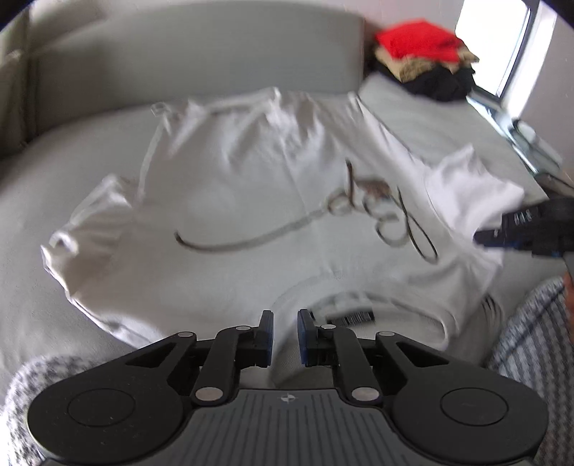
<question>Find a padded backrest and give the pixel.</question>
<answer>(187, 54)</answer>
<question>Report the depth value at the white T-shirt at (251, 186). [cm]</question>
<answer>29.7</answer>
